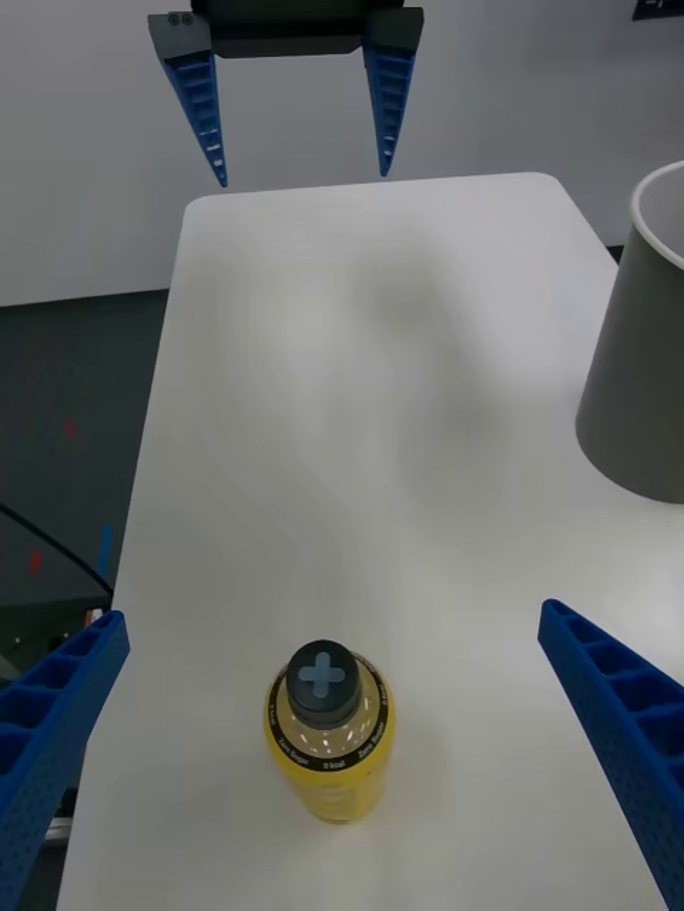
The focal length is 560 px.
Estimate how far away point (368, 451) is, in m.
0.56
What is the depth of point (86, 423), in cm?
164.7
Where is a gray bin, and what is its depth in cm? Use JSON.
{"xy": [643, 386], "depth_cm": 43.9}
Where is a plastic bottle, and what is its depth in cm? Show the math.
Position in the image: (328, 733)
Opposite edges: (263, 717), (390, 745)
Size in the image = √((390 − 263)² + (745 − 717)²) = 130 px
Physical size ≈ 5.9 cm
Distance from the camera = focal length × physical size / size in the image = 560 × 5.9 / 130 = 25.4 cm
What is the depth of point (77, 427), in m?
1.64
